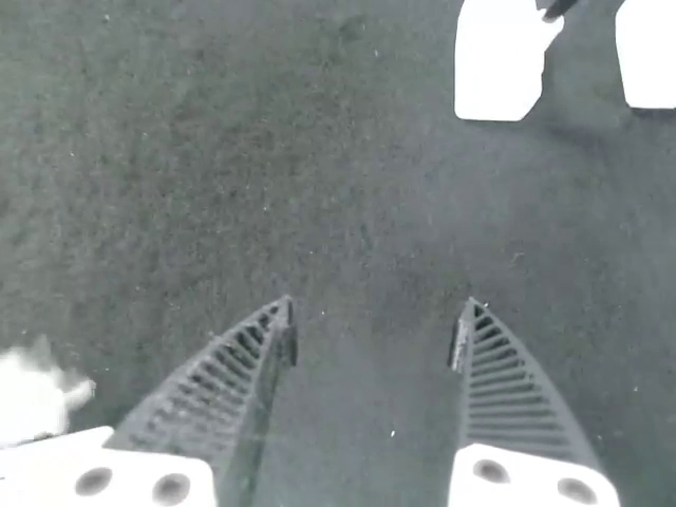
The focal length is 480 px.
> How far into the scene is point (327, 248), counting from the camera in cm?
About 19.0 cm from the camera.
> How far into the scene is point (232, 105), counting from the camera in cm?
About 20.7 cm from the camera.
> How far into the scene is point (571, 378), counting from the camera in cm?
About 17.4 cm from the camera.
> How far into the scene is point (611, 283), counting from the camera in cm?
About 18.2 cm from the camera.
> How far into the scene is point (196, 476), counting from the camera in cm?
About 7.4 cm from the camera.
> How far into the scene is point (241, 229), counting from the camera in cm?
About 19.4 cm from the camera.
